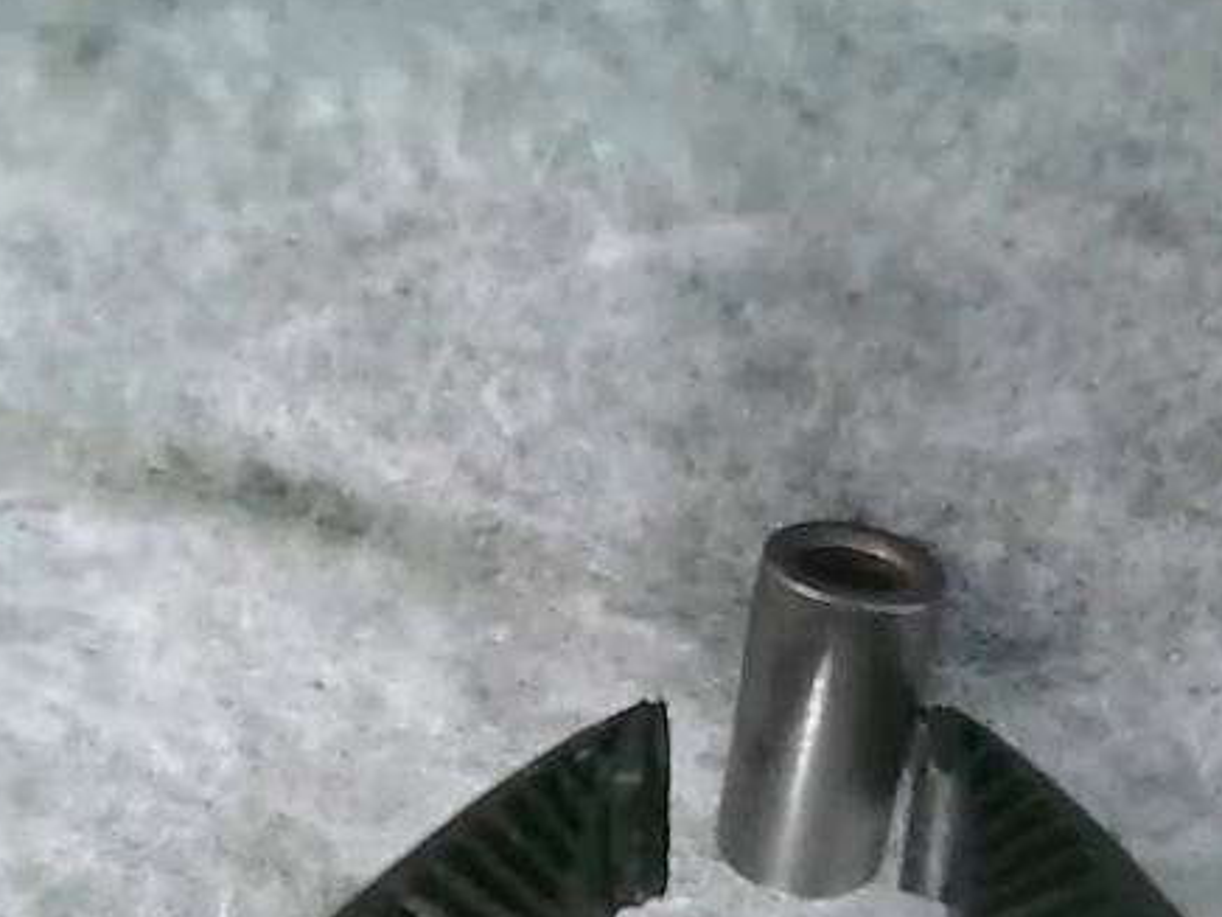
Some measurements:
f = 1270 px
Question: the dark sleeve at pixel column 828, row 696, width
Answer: 18 mm.

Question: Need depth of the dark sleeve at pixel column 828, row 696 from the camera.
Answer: 116 mm.

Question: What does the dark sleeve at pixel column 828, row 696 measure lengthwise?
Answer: 37 mm.

